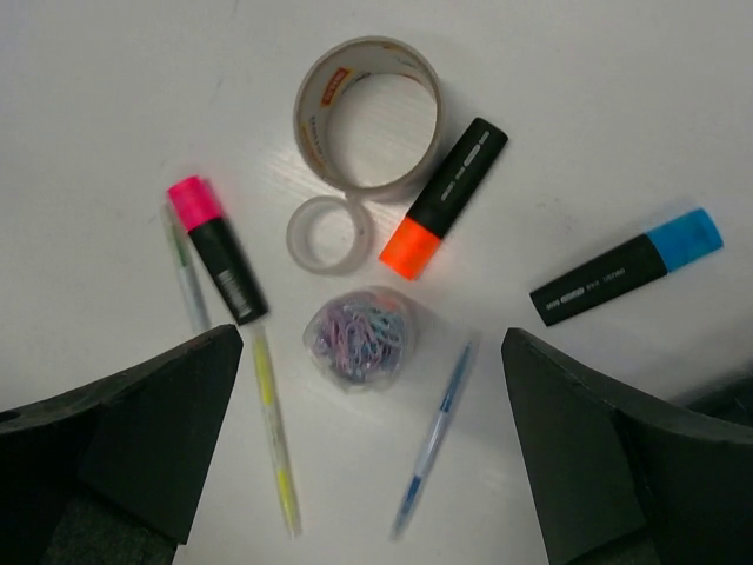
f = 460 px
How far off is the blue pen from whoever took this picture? The camera is separated from the blue pen by 30.5 centimetres.
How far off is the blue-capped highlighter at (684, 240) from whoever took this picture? The camera is separated from the blue-capped highlighter by 25.5 centimetres.
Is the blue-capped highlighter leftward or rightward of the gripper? To grasp the blue-capped highlighter, the jaws have to slide right.
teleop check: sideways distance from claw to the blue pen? The sideways correction needed to align the end effector with the blue pen is 3.6 centimetres right.
